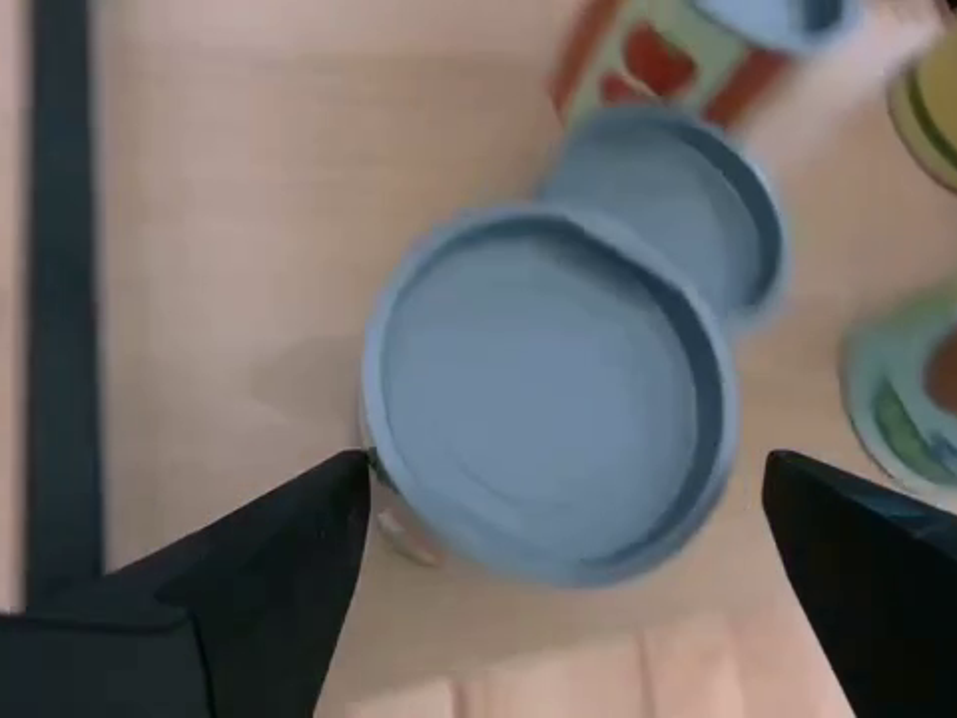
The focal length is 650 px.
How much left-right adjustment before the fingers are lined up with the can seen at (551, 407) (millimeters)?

5 mm to the left

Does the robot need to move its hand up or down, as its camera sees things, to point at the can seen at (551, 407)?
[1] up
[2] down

[1]

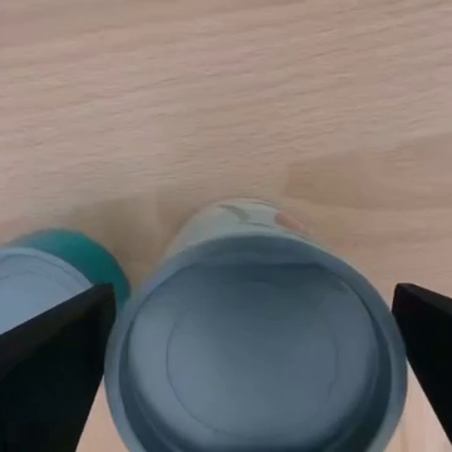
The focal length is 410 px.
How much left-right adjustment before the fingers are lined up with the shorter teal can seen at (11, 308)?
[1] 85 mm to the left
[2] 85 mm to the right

[1]

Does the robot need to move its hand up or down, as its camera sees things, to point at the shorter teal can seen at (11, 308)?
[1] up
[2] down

[2]

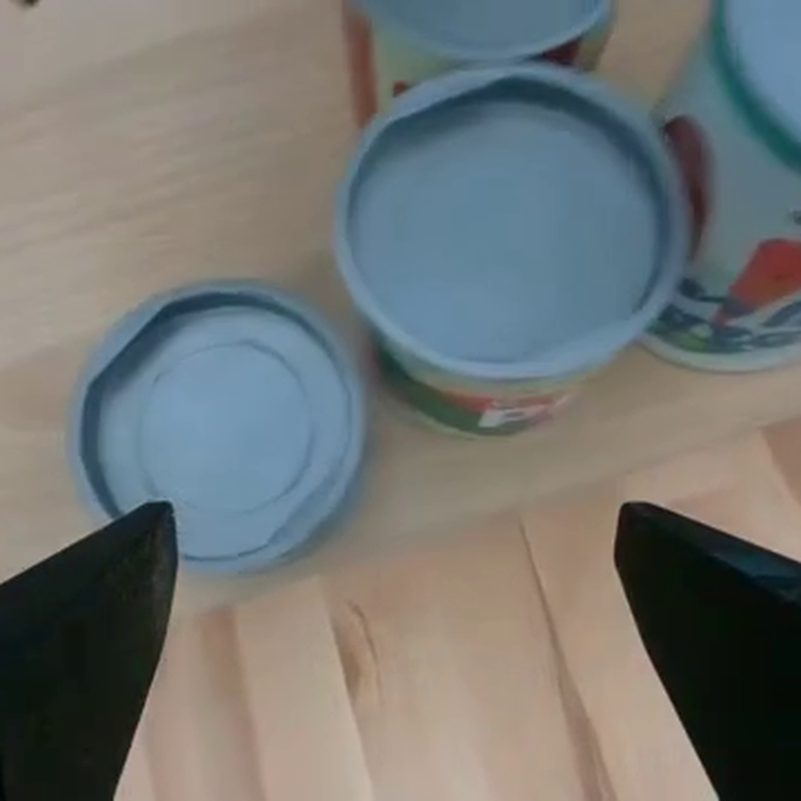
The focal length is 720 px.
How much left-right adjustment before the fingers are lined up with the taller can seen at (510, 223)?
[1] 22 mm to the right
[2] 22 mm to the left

[1]

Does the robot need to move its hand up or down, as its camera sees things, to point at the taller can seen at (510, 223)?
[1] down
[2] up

[2]

